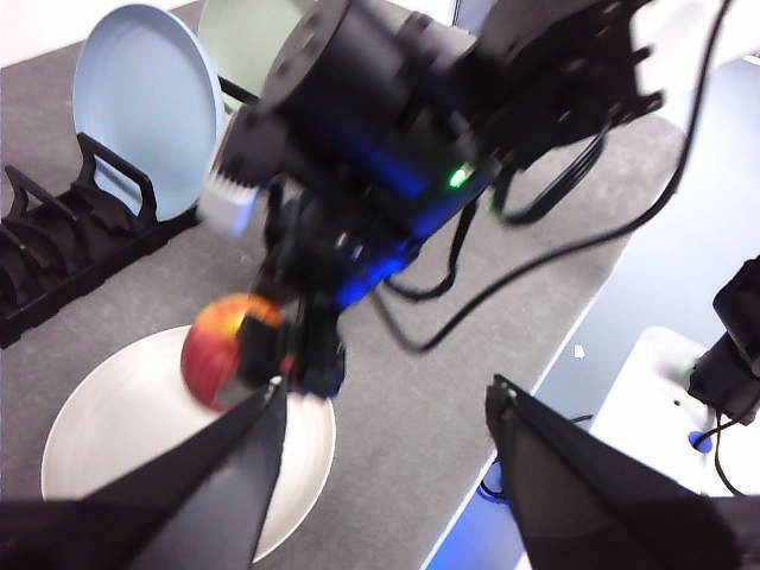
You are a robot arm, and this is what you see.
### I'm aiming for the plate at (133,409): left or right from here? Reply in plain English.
With respect to the fingers, the plate at (133,409) is located on the left.

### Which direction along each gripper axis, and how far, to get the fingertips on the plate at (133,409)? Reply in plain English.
The TCP reaches the plate at (133,409) after a tool-frame translation of 8 in left, 7 in down and 10 in forward.

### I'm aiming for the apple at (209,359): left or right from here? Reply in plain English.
With respect to the fingers, the apple at (209,359) is located on the left.

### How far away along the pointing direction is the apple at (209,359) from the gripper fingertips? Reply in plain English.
The apple at (209,359) lies ahead of the gripper tips, along the gripper axis, by 5 in.

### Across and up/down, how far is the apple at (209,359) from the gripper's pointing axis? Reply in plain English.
The in-plane displacement from the gripper axis to the apple at (209,359) amounts to 4 in left and 2 in down.

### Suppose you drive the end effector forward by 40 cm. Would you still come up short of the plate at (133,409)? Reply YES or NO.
NO

